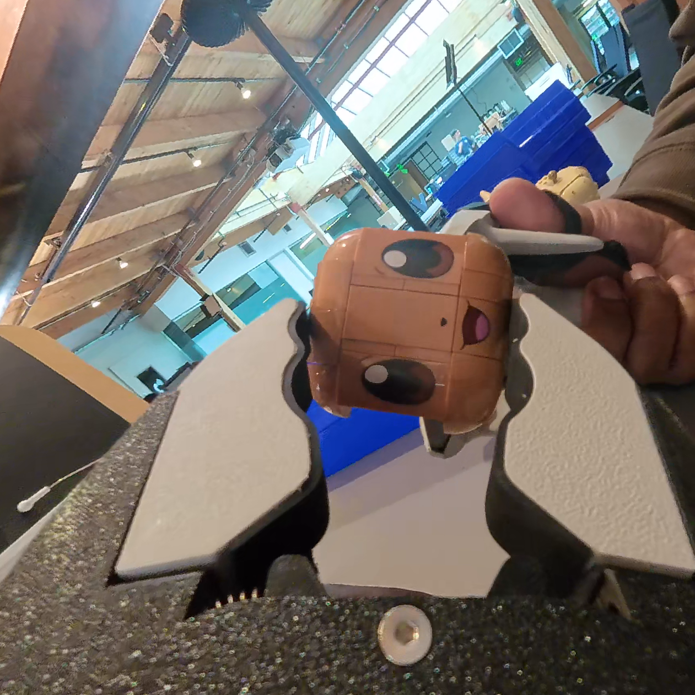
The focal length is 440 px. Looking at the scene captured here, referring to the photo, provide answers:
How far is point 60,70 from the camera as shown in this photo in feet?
8.762

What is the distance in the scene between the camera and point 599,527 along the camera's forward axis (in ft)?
0.200

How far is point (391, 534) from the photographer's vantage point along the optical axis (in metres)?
0.312

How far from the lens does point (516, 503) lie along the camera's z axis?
0.221ft

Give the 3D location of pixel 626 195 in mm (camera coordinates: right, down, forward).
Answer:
(165, -90, 236)

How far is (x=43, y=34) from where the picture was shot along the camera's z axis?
8.248 ft

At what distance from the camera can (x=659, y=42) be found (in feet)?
2.593

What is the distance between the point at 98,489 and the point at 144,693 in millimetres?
36

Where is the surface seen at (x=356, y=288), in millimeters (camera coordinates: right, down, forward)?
(4, -17, 129)

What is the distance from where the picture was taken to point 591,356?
0.303ft

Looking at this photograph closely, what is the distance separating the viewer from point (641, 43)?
2.987 feet

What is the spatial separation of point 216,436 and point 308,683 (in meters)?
0.045

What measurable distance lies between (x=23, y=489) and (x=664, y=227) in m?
0.576

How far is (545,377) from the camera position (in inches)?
3.46

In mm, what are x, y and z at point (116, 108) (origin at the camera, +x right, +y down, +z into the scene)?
(-1964, -2111, 4166)
